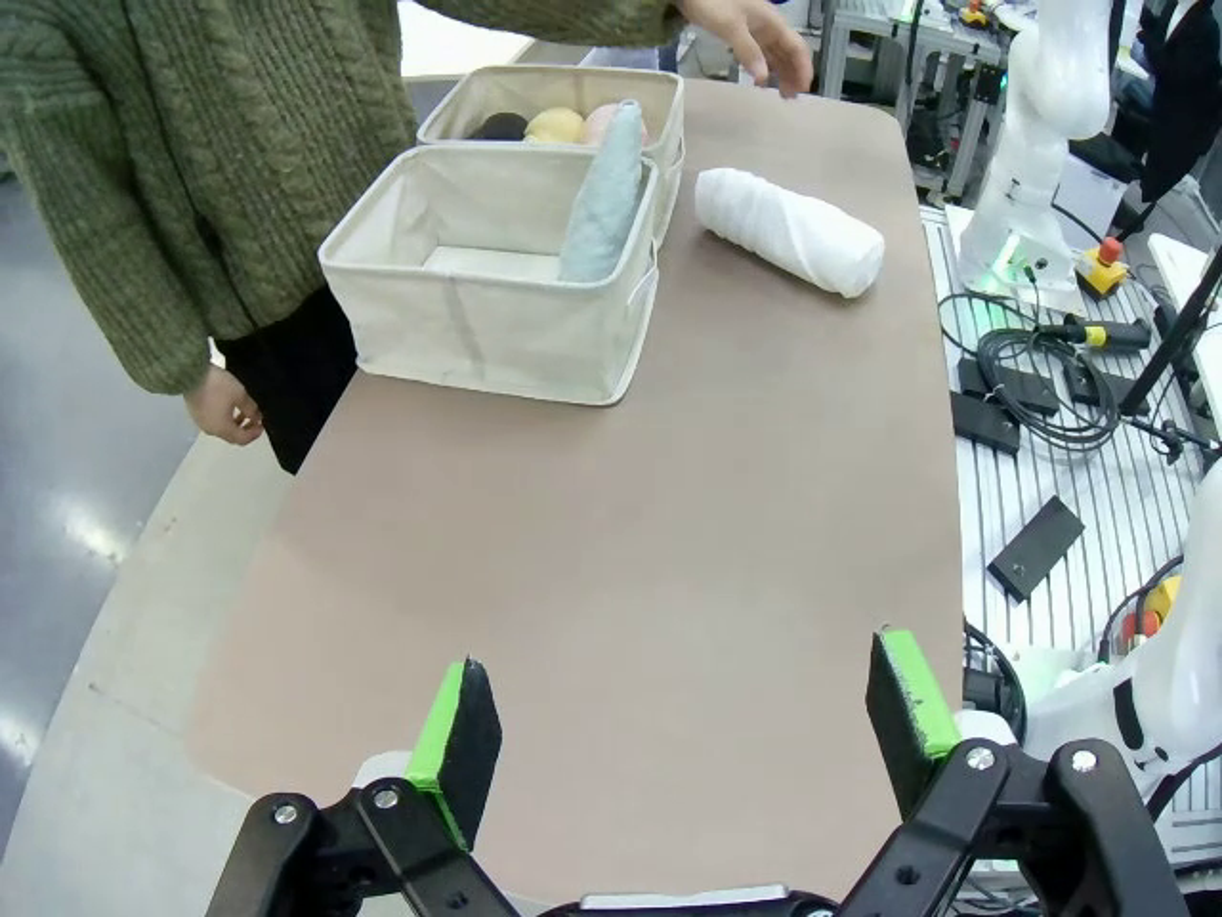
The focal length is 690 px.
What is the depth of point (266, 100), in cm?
54.0
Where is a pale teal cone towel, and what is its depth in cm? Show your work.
Location: (606, 190)
Edge pixels: (583, 185), (638, 203)
Size in the image = sqrt((638 - 583)^2 + (203 - 185)^2) = 58 px
Actual size: about 5.3 cm
Distance from the camera = focal length * actual size / size in the image = 690 * 5.3 / 58 = 63.1 cm
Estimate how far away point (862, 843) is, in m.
0.409
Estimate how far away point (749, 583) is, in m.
0.531
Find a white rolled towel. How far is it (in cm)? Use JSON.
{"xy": [791, 226], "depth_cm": 69.3}
